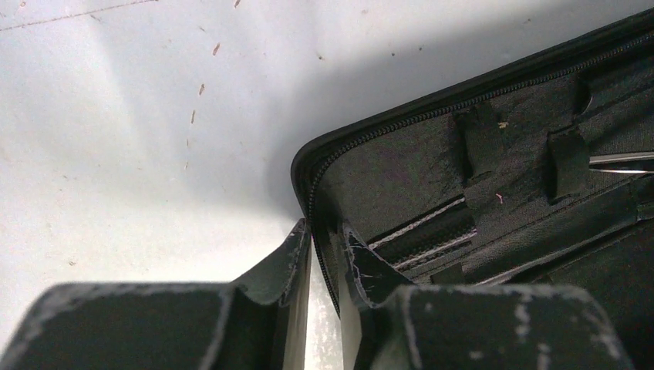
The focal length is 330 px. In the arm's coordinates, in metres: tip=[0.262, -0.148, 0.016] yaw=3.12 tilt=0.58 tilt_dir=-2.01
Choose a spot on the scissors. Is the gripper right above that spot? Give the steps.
Scissors: pixel (630, 162)
Going straight down, the gripper lands at: (319, 215)
Offset right in the picture ~ 0.175 m
Offset up in the picture ~ 0.017 m
Picture right, in the arm's axes = (cos(yaw), sin(yaw)) = (cos(3.12), sin(3.12)) = (-1.000, 0.022)
Picture up, in the arm's axes = (-sin(yaw), cos(yaw)) = (-0.022, -1.000)
Move = offset right * picture right + offset up * picture up = 0.175 * (-1.000, 0.022) + 0.017 * (-0.022, -1.000) = (-0.175, -0.013) m
Goal = tip + move = (0.262, -0.148) + (-0.175, -0.013) = (0.087, -0.161) m
Length of the move = sqrt((-0.175)**2 + (-0.013)**2) = 0.175 m
Lined up (within 0.02 m)? 0.175 >= 0.02, so no
